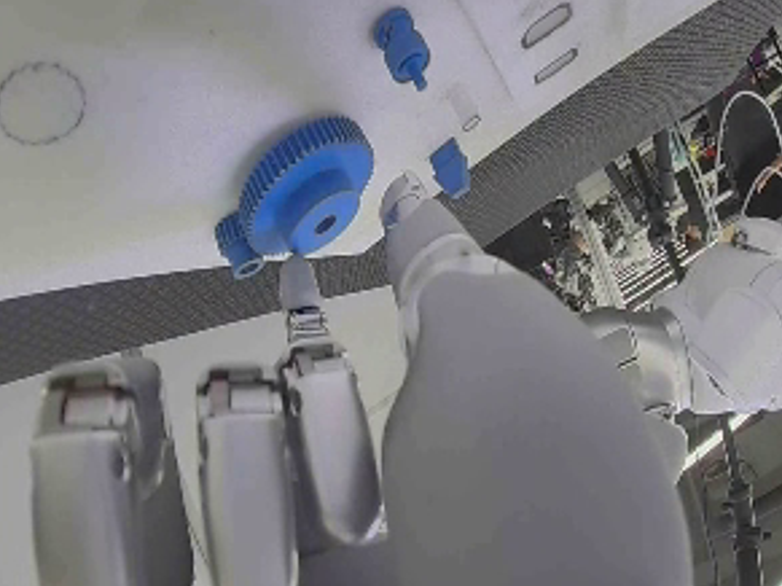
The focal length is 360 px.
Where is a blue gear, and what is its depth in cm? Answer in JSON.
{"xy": [310, 192], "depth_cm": 13.3}
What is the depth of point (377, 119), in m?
0.146
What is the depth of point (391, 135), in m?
0.161
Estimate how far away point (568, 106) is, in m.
0.228
